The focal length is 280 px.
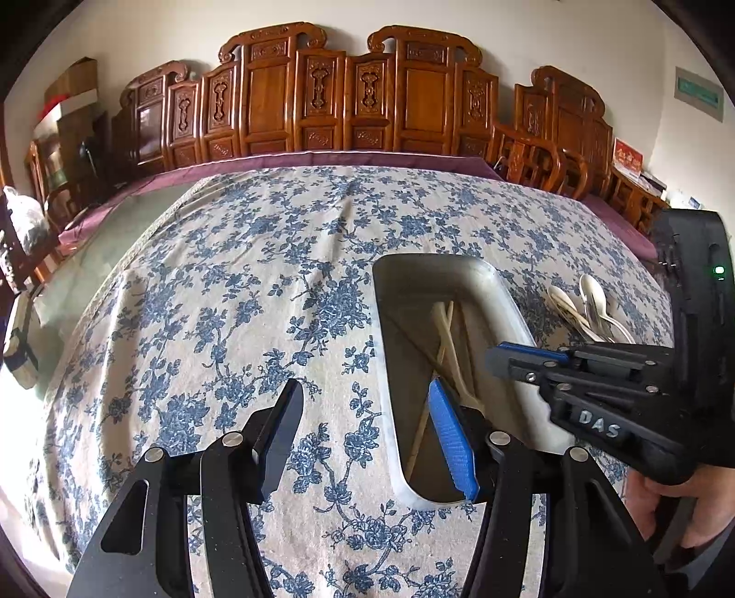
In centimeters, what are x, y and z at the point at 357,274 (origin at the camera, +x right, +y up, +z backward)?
(-1.1, 4.4, -31.7)

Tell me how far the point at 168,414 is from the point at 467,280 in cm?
30.8

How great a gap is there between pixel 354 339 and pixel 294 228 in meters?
0.217

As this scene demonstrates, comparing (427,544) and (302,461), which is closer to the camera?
(427,544)

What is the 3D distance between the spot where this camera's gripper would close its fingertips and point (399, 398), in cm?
9.3

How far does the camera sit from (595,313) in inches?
10.41

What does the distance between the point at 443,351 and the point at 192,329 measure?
9.83 inches

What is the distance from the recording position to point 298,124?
1011 millimetres

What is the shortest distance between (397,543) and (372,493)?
1.61 inches

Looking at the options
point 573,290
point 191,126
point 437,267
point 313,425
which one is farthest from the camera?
point 191,126

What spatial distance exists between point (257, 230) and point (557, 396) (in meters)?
0.402

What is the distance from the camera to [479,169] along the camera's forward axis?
3.200 feet

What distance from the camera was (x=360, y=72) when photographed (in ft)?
2.924

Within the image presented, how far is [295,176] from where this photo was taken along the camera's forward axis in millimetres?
536

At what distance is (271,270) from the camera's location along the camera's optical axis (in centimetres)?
31.7

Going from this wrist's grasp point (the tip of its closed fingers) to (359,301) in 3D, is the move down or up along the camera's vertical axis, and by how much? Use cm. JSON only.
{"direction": "up", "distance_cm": 4.7}

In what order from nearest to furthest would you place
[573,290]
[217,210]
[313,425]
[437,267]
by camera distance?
[313,425] < [437,267] < [573,290] < [217,210]

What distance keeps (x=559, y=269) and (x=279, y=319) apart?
0.392 m

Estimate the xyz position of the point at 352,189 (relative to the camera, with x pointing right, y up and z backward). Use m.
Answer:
(-0.028, 0.228, -0.486)

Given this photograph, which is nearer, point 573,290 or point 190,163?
point 573,290

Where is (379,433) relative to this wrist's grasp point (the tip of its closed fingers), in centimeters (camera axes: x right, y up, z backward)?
(1.0, -5.4, -6.5)

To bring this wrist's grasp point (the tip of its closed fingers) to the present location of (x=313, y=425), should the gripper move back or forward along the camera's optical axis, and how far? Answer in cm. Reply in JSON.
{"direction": "forward", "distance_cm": 6.6}

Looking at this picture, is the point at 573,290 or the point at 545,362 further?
the point at 573,290

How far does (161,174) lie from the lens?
1024 millimetres

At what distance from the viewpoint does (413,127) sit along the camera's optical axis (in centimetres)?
103.1

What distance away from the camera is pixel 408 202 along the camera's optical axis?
460 mm

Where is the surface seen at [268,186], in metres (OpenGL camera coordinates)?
(-0.196, 0.252, -0.500)
